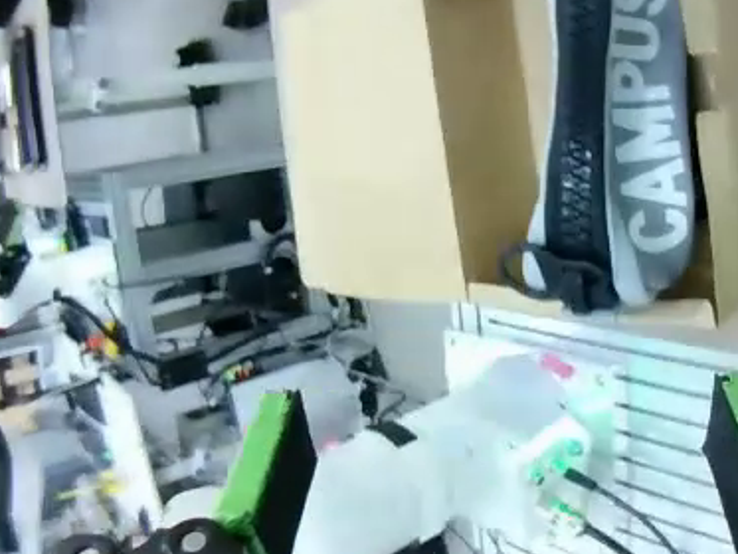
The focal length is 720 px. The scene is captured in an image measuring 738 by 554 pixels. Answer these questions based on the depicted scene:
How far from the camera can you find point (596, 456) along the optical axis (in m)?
0.692

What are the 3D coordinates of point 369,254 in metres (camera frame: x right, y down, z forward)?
(0.000, -0.017, 0.539)

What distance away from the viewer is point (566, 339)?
0.704 meters

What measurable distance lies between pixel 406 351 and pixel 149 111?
6.146ft

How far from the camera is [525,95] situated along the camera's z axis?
0.489 meters

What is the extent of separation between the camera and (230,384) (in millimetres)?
2198

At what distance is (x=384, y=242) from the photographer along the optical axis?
20.53 inches

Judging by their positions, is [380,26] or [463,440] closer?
[380,26]

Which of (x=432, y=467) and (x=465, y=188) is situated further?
(x=432, y=467)

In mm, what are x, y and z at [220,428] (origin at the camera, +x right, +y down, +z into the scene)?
(-476, 480, 2242)

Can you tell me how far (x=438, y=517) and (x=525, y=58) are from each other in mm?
406

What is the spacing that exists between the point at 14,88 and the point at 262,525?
2.334 m

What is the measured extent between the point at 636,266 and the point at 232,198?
2271 mm

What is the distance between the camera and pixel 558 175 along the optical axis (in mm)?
326

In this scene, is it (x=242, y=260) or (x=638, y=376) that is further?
(x=242, y=260)

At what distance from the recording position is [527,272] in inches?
14.10

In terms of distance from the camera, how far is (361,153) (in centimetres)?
52.6

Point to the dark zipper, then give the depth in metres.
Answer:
(580, 93), 0.313 metres
